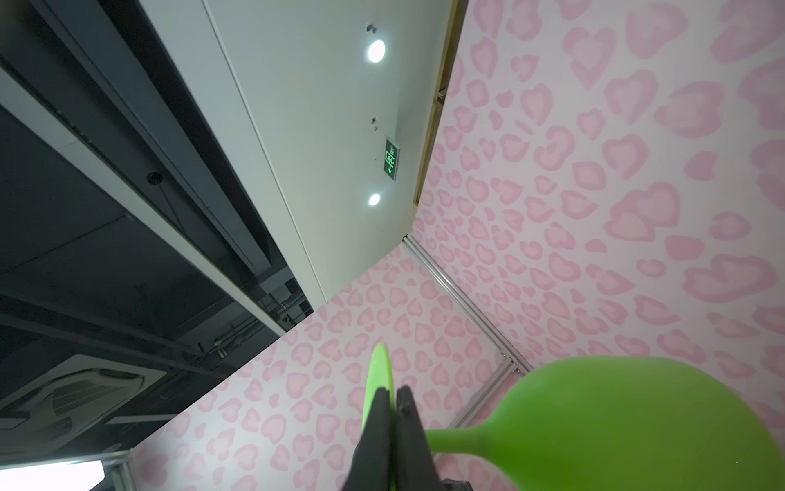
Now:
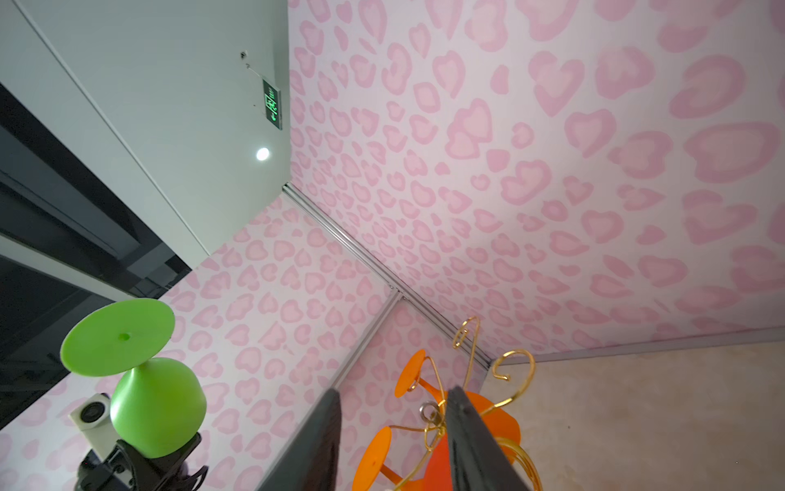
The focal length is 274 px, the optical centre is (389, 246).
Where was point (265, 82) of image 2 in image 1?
[388, 142]
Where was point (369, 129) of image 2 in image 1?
[508, 198]
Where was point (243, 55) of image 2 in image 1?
[374, 120]
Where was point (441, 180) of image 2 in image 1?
[592, 257]
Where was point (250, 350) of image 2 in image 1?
[361, 390]
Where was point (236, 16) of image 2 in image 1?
[373, 91]
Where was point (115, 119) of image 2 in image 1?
[278, 172]
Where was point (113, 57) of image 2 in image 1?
[287, 128]
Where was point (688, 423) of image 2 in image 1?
out of view
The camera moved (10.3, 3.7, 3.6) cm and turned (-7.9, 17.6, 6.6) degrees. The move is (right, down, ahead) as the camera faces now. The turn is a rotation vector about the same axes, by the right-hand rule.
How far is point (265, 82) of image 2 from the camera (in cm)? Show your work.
Same point in image 1: (388, 142)
Lens distortion: small, but non-square pixels can throw off triangulation
Depth ≈ 184.4 cm
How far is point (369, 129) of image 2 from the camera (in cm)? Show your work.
Same point in image 1: (508, 198)
Lens distortion: small
Corrected for the turn = (508, 198) rotated by (7.9, -17.6, -6.6) degrees = (412, 155)
Disparity in x = 412 - 369 = 43 px
Pixels from centre = 412 - 389 = 23 px
Depth = (focal length × move right - pixels from centre × move ahead) / disparity = (274 × 10.3 - 23 × 3.6) / 43 = (2822.2 - 82.8) / 43 = 2739.4 / 43 = 63.7 cm
